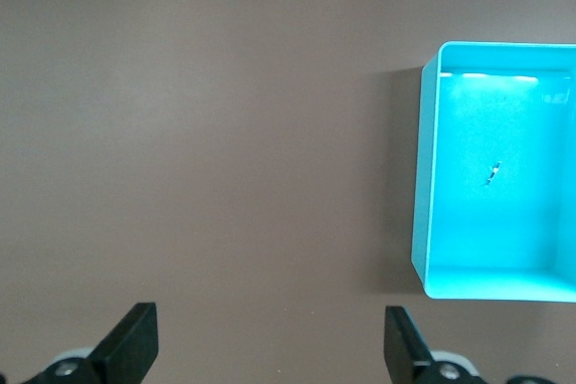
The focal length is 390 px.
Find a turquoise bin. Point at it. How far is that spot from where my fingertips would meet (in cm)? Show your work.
Where the fingertips would meet: pixel (274, 314), depth ≈ 16.4 cm
Turquoise bin: pixel (517, 210), depth ≈ 58.2 cm
Forward = object depth - fingertip depth = 58.2 - 16.4 = 41.8 cm
Right of the fingertips ≈ 33.8 cm
Down from the fingertips ≈ -0.2 cm
Straight-line distance = √(forward² + right² + down²) = √(41.8² + 33.8² + (-0.2)²) = 53.8 cm
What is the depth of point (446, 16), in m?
0.56
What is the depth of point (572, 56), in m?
0.49
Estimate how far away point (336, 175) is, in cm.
58.7
